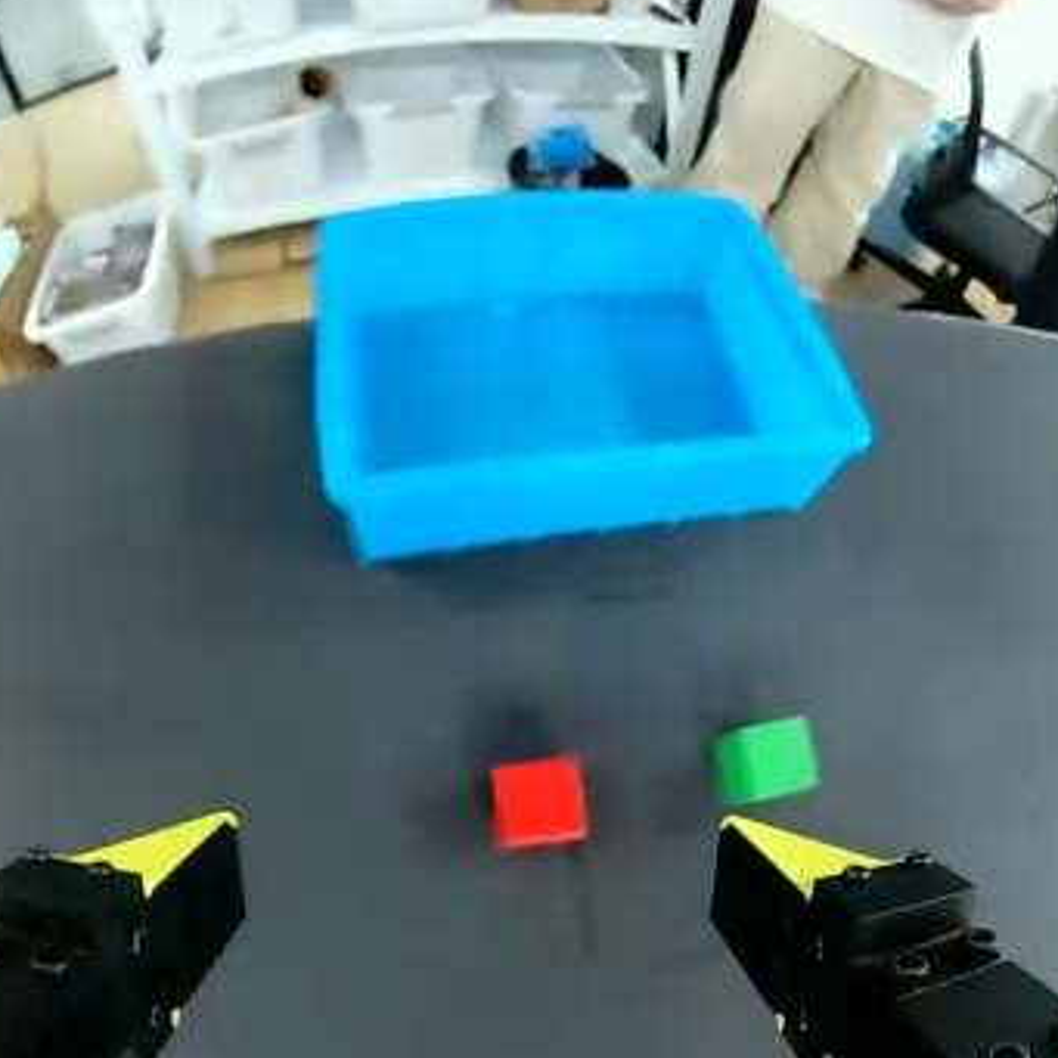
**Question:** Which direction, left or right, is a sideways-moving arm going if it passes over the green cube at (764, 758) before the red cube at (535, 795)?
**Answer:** left

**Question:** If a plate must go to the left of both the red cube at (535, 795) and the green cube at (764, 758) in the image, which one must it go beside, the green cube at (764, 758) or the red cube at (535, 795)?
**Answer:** the red cube

